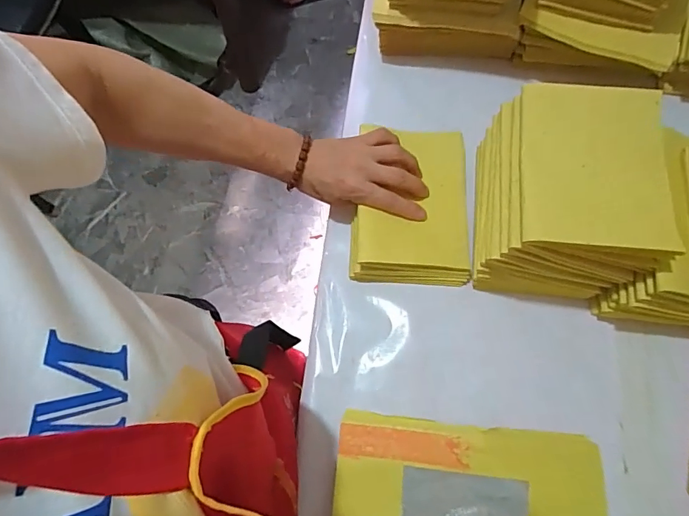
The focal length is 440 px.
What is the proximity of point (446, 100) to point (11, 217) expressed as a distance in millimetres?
493

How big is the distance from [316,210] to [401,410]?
1.11 m

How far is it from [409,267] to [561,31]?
31.6 centimetres

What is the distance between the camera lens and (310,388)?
0.43 metres

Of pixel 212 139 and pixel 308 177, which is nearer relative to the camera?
pixel 212 139

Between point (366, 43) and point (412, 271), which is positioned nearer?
point (412, 271)

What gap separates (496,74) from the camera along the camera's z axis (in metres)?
0.55

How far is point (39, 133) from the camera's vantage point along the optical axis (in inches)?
8.61

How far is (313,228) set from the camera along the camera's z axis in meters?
1.45

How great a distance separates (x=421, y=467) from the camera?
0.38m

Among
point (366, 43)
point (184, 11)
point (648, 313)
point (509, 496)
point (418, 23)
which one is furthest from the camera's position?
point (184, 11)

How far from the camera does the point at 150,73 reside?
1.173 ft

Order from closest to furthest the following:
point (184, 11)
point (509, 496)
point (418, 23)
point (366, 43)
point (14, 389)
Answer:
point (14, 389) → point (509, 496) → point (418, 23) → point (366, 43) → point (184, 11)

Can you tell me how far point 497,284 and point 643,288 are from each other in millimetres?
122

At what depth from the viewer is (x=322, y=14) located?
6.039ft

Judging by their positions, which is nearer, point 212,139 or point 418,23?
point 212,139

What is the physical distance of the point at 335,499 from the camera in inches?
14.65

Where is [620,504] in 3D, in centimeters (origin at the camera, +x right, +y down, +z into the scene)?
(24.2, 21.5, 38.4)

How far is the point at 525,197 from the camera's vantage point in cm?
37.2

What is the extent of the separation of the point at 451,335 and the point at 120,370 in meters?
0.33

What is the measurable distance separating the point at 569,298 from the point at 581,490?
0.574 feet

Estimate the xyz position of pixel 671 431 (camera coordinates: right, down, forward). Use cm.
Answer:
(30.2, 16.0, 40.6)

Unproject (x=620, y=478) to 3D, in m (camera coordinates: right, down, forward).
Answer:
(0.247, 0.198, 0.393)
